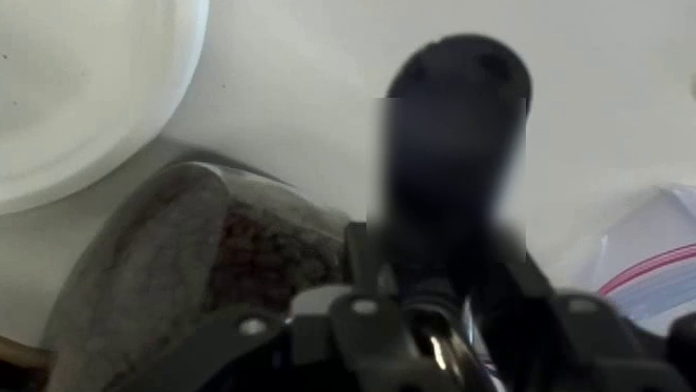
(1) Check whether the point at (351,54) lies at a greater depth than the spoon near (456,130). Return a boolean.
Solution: True
